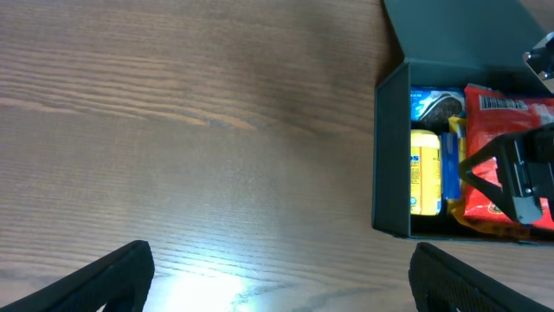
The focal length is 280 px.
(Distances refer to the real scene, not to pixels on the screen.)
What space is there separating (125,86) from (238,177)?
0.18 metres

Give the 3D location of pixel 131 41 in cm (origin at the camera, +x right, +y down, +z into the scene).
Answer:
(-19.1, -14.9, 36.0)

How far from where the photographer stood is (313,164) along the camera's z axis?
1.159ft

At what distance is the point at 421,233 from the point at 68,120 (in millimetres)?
457

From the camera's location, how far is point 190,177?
34.2 cm

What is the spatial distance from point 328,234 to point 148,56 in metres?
0.32

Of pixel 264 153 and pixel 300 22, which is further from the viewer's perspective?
pixel 300 22

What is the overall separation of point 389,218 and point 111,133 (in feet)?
1.12

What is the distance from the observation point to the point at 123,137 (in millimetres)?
343

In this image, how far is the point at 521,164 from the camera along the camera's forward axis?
198 millimetres

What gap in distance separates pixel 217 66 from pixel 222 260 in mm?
241

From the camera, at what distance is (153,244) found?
12.96 inches

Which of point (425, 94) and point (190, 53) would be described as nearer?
point (425, 94)

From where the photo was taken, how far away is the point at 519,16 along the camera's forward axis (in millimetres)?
368

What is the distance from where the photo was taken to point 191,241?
1.090ft

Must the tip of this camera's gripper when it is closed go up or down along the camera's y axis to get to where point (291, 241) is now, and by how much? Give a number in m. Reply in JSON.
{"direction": "down", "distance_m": 0.068}

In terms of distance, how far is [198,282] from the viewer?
327 millimetres

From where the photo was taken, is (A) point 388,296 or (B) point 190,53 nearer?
(A) point 388,296

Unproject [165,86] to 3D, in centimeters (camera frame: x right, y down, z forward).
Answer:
(-14.3, -8.9, 35.5)

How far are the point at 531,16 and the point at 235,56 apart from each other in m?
0.40

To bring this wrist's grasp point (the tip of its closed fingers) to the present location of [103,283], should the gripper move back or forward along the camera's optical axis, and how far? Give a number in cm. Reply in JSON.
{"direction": "back", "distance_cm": 2.5}

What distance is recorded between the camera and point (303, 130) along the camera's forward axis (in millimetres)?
358

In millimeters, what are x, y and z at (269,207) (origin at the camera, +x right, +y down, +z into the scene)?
(-11, 62, 343)

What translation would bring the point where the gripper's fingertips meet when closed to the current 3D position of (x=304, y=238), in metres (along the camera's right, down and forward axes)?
(0.032, 0.065, 0.245)

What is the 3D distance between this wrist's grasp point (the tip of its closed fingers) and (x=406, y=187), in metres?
0.22
